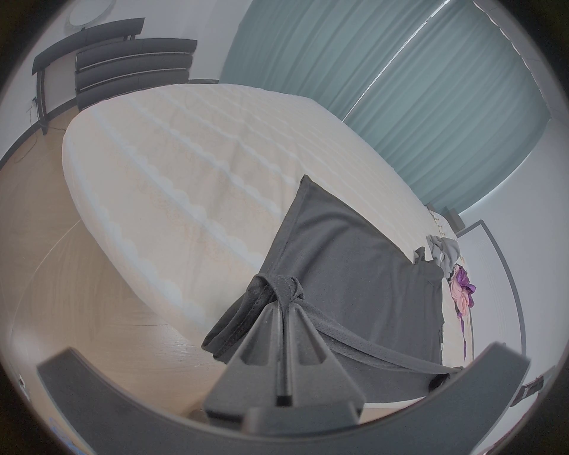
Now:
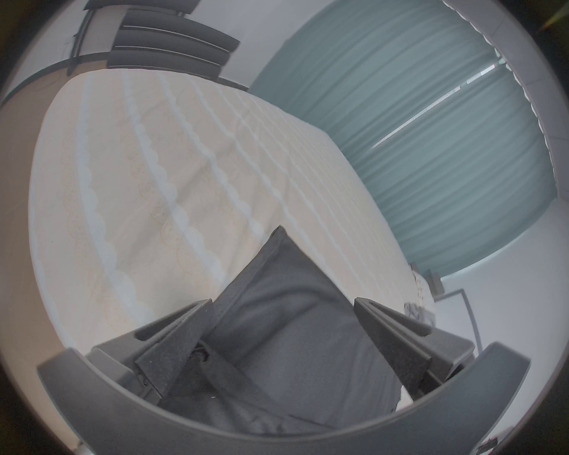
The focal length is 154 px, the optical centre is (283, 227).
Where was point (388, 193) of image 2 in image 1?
[386, 140]
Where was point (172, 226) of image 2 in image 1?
[235, 186]
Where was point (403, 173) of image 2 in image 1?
[396, 117]
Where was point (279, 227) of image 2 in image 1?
[304, 175]
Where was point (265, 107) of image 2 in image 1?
[252, 91]
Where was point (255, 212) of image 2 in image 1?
[283, 170]
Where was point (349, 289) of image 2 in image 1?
[371, 218]
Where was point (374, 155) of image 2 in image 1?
[363, 106]
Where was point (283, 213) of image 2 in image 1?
[302, 168]
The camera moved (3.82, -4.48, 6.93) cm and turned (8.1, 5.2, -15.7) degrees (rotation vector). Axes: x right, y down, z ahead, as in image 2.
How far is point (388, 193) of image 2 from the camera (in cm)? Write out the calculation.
In image 1: (386, 140)
Lens distortion: too large to triangulate
Depth by eye ≈ 131.0 cm
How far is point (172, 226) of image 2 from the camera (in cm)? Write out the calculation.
In image 1: (235, 186)
Lens distortion: too large to triangulate
Depth by eye ≈ 13.0 cm
